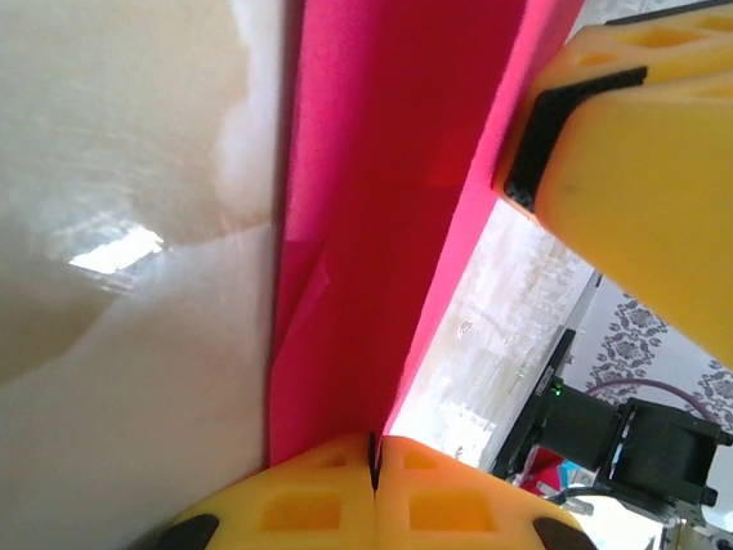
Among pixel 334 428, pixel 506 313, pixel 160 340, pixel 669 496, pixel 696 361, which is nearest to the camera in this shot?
pixel 160 340

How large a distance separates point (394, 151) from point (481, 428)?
0.742 ft

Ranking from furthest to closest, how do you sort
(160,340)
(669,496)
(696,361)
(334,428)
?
(696,361)
(669,496)
(334,428)
(160,340)

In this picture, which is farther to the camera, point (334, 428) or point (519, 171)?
point (334, 428)

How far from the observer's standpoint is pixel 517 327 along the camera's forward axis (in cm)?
23.9

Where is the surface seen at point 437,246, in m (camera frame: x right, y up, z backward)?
(0.009, 0.004, -0.065)

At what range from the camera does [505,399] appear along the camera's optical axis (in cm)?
30.1

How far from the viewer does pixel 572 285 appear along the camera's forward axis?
1.314ft

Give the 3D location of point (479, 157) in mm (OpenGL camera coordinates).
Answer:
(13, 14, -60)

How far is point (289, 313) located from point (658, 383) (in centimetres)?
79.8

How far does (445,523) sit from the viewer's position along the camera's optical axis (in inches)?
2.83

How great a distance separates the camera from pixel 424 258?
6.6 cm

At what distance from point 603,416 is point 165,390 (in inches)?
18.03

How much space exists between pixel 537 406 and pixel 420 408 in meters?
0.330

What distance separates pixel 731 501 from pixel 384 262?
0.421 metres

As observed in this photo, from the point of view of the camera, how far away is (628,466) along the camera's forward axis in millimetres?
401

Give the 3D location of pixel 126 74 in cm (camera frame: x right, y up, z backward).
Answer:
(-1.8, 1.5, -3.9)

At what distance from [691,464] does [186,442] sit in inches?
17.17

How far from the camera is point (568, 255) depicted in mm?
312

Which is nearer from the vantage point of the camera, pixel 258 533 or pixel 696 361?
pixel 258 533

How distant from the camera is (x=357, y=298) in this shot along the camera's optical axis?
7.0 cm

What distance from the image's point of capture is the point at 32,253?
0.122ft

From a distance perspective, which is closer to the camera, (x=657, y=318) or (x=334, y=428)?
(x=334, y=428)
